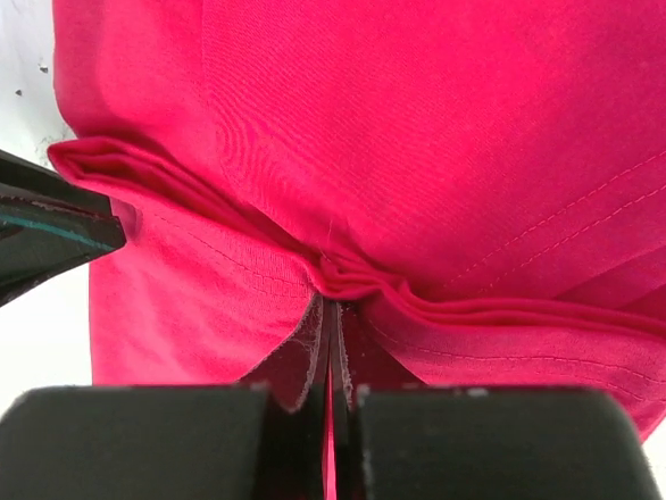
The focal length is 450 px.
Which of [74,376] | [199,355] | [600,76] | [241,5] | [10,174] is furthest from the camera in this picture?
[74,376]

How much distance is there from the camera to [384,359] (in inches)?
3.58

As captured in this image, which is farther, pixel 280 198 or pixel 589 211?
pixel 280 198

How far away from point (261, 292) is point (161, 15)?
0.301 feet

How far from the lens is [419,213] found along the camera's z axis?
0.13 metres

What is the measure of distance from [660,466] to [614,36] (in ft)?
0.43

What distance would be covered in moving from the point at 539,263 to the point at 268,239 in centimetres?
8.2

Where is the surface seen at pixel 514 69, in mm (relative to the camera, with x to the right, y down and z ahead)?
(44, -43, 106)

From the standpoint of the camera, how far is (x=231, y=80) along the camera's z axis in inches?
5.04

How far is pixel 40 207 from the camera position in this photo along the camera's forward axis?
0.493 feet

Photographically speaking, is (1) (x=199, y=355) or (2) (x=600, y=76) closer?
(2) (x=600, y=76)

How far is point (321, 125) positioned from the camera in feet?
0.41

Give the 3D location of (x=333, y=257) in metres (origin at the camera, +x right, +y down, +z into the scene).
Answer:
(0.000, 0.002, 0.139)

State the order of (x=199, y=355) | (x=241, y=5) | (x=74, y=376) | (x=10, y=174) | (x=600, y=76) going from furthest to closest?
(x=74, y=376)
(x=199, y=355)
(x=10, y=174)
(x=241, y=5)
(x=600, y=76)

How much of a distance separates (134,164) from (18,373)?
24.0cm

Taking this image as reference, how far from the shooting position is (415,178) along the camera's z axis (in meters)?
0.12

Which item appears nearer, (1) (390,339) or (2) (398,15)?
(2) (398,15)

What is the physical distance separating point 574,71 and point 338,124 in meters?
0.06

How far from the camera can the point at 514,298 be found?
0.406 feet

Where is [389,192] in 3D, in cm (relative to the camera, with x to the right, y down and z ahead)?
(1.6, -1.6, 12.7)

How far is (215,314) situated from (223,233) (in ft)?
0.14

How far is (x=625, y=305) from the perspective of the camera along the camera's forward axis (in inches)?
4.67

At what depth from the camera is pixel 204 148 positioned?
144 millimetres
